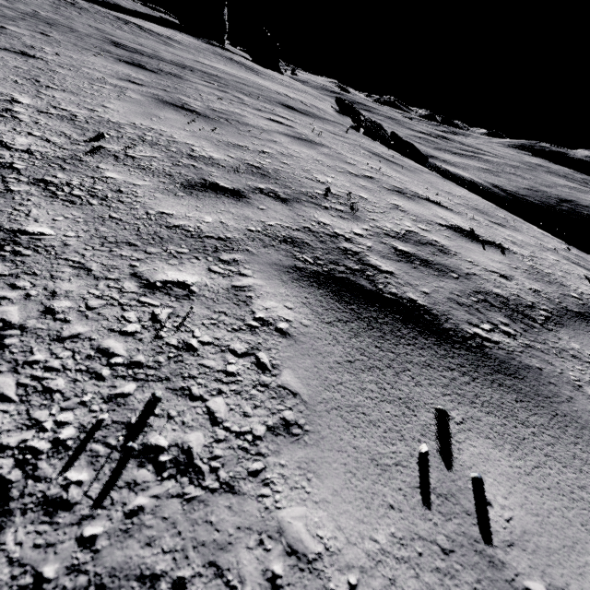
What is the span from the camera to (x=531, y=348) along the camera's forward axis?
56.3 inches

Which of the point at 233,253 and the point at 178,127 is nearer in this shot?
the point at 233,253

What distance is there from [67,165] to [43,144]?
1.16 feet

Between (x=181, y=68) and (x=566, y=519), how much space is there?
1198 cm

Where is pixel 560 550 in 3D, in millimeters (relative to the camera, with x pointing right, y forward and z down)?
(637, 709, 615)

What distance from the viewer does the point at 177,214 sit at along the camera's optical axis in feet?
5.08

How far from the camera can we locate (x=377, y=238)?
2.06 m

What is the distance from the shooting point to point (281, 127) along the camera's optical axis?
193 inches

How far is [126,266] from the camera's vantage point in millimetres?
1109

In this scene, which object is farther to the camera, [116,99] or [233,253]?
[116,99]

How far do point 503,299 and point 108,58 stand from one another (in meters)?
8.40

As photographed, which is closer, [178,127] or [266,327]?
[266,327]

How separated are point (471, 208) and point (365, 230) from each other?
3.67m

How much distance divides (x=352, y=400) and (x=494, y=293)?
1.46 meters

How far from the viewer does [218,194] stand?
191 cm

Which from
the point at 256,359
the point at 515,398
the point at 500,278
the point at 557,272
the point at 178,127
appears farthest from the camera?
the point at 178,127

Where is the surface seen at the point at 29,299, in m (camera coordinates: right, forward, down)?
(-0.79, 0.88, 0.01)

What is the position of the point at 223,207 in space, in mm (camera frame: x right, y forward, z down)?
(-429, 1771, -523)

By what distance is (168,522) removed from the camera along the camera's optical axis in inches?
22.0

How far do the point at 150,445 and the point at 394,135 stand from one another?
15.2m

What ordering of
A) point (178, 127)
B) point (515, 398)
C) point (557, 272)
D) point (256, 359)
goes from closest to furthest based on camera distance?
1. point (256, 359)
2. point (515, 398)
3. point (557, 272)
4. point (178, 127)

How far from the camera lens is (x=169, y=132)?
2807 millimetres

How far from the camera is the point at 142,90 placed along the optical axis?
13.7 ft
